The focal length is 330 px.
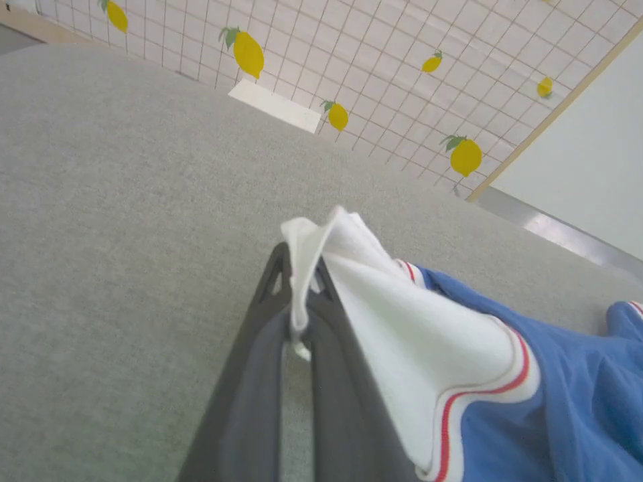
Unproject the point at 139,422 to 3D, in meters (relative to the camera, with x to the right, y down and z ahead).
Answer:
(-0.077, 0.077, 0.131)

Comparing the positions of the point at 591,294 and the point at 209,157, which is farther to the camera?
the point at 591,294

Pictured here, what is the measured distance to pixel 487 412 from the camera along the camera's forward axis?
0.172 meters

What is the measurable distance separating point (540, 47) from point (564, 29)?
4.6 cm

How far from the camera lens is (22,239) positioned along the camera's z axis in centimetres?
15.4

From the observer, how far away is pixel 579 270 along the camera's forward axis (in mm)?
373

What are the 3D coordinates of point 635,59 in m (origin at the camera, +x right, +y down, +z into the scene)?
(0.745, -0.429, 0.796)

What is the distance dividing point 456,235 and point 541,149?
88.7 centimetres

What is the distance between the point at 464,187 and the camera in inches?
35.57

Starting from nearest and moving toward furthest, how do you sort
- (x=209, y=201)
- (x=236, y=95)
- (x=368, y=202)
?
(x=209, y=201), (x=368, y=202), (x=236, y=95)

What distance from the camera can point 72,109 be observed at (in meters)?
0.223

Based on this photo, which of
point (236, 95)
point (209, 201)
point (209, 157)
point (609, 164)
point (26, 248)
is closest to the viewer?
point (26, 248)

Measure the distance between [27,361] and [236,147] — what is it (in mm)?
201

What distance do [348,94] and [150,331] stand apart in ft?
2.454

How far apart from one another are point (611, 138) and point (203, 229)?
3.836 ft

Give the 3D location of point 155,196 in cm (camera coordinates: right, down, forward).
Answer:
(-10.8, -2.9, 20.1)

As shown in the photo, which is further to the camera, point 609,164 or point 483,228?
point 609,164

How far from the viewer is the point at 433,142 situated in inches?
32.68

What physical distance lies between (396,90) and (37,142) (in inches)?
28.36

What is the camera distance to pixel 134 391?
0.137 metres

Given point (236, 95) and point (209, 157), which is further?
point (236, 95)

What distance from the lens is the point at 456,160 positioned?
85.3 centimetres

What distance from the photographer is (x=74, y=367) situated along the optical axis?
133mm
